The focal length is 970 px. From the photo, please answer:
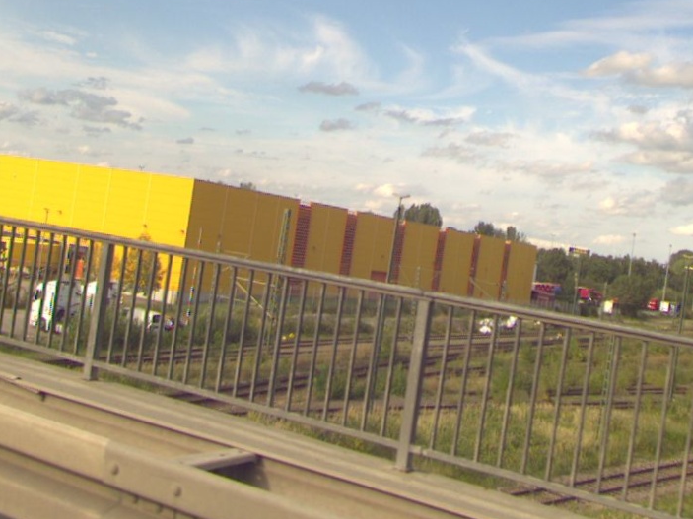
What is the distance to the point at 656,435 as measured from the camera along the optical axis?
2422 inches

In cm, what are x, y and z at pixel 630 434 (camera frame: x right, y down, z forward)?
(1781, 1056, 6144)

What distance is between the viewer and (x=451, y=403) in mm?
66852

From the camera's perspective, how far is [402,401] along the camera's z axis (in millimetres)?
64391

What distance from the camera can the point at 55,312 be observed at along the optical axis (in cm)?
697

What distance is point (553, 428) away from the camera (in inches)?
2185

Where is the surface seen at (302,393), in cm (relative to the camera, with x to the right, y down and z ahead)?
(-269, 783, 5980)

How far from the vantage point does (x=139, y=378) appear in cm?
5508

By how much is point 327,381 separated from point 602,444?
17116 mm

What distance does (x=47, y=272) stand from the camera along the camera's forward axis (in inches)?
276

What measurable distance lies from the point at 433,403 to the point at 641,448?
13681 mm

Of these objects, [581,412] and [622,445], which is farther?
[581,412]

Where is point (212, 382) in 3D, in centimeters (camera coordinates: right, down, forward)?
(-813, 719, 5972)

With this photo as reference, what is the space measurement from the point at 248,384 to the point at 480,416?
14.8 metres

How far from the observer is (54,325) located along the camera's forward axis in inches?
274

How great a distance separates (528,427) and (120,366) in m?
23.5

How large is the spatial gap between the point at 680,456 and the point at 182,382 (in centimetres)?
3040

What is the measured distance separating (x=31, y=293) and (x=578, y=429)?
5640 cm

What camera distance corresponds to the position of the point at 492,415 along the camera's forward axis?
57172 mm
